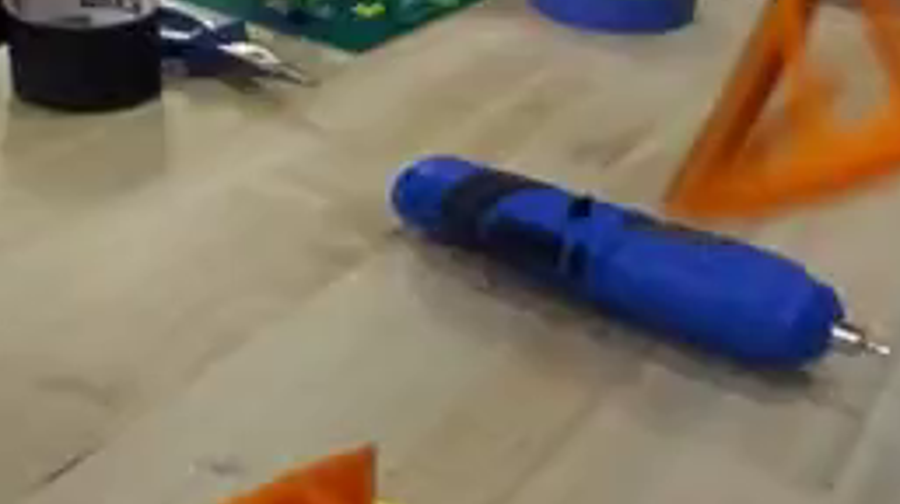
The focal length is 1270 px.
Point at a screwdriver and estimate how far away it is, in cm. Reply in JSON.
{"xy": [677, 278], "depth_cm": 52.1}
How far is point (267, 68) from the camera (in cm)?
76.4
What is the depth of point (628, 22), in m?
0.874
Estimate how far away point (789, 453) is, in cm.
48.0
